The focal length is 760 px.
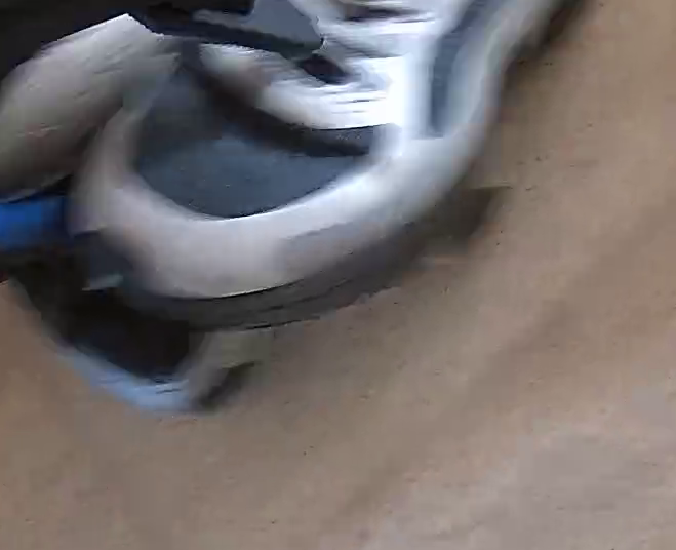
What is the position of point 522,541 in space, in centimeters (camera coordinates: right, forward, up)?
(7.5, 28.8, -10.7)

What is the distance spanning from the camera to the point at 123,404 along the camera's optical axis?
1.104ft

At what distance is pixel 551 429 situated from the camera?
0.947ft

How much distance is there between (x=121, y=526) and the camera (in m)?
0.333

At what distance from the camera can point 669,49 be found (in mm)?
289

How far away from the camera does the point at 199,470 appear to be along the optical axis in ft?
1.064

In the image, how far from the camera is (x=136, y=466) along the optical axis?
33.3cm

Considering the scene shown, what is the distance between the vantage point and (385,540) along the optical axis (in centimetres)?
30.2

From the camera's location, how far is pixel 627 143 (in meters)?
0.291

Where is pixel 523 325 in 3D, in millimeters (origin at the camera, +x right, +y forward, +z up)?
(74, 295, -19)

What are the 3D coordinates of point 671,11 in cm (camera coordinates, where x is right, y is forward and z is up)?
(13.9, 29.0, 11.8)

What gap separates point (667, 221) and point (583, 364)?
68mm

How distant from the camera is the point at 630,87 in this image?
292mm

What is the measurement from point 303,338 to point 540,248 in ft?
0.343
